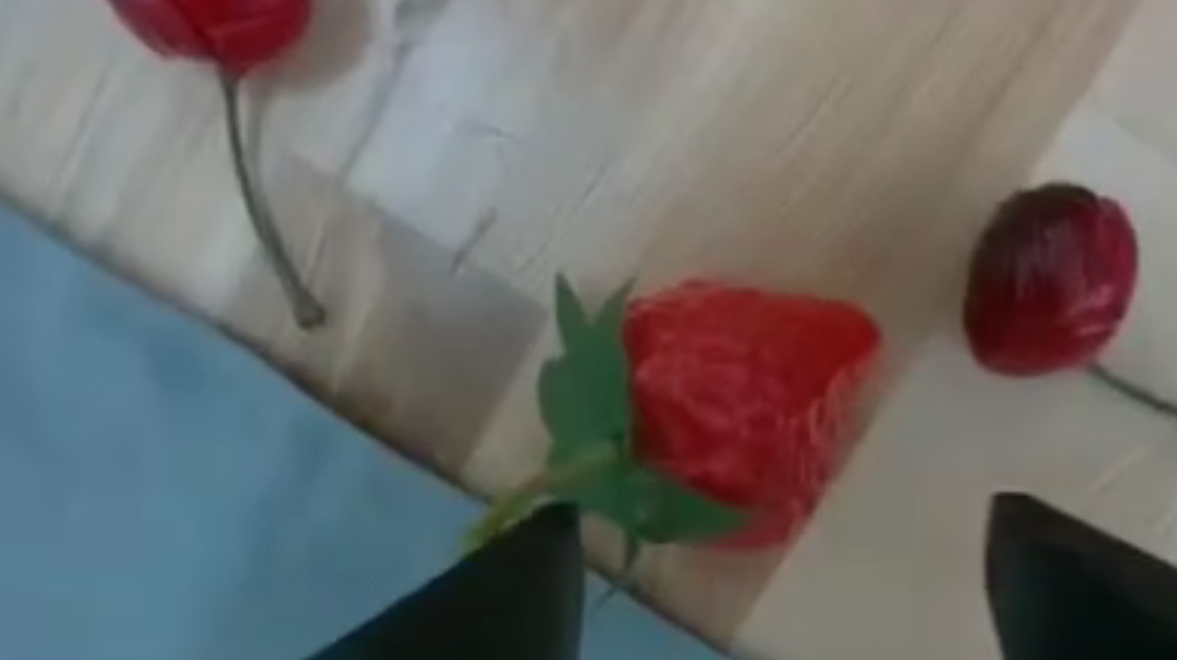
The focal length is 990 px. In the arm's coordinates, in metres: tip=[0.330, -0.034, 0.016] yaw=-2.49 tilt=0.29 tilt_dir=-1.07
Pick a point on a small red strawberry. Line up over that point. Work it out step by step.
Small red strawberry: pixel (701, 380)
Going straight down, the gripper lands at: (769, 523)
Gap right in the picture ≈ -0.008 m
Gap up in the picture ≈ 0.017 m
Picture right, in the arm's axes = (cos(yaw), sin(yaw)) = (cos(-2.49), sin(-2.49)) = (-0.795, -0.606)
Picture up, in the arm's axes = (-sin(yaw), cos(yaw)) = (0.606, -0.795)
Move = gap right × picture right + gap up × picture up = -0.008 × (-0.795, -0.606) + 0.017 × (0.606, -0.795) = (0.017, -0.009) m
Target = tip + move = (0.330, -0.034) + (0.017, -0.009) = (0.347, -0.043) m
Length of the move = √(0.017² + (-0.009)²) = 0.019 m
Lined up before the move (within 0.02 m)? 0.019 < 0.02, so yes
